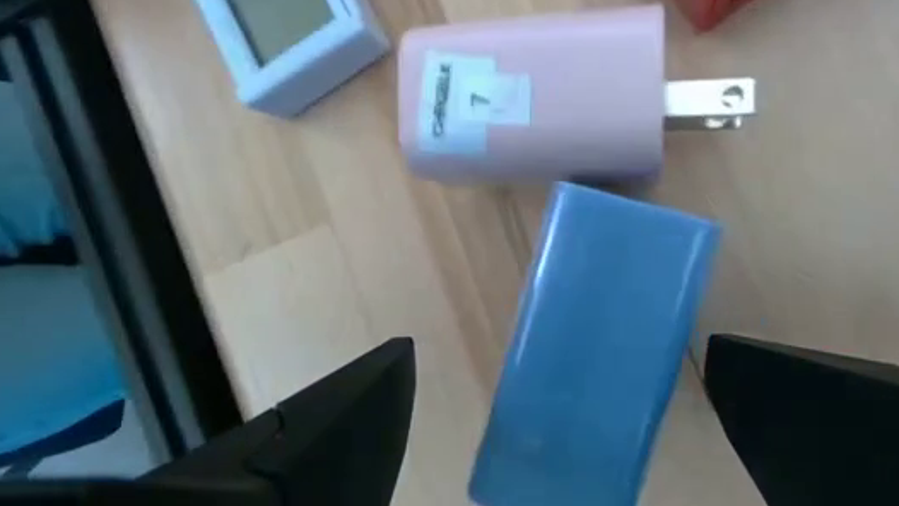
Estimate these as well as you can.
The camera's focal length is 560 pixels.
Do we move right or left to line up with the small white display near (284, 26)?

Hmm, left.

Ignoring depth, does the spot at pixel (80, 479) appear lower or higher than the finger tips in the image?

In the image, the spot at pixel (80, 479) appears lower than the finger tips.

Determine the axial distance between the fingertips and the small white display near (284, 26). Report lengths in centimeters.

Approximately 4.2 cm.

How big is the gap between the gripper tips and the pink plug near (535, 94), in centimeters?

I'd put it at 5.1 cm.

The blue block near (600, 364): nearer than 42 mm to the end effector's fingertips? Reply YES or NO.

YES

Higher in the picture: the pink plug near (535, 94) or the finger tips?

The pink plug near (535, 94) is higher in the picture.

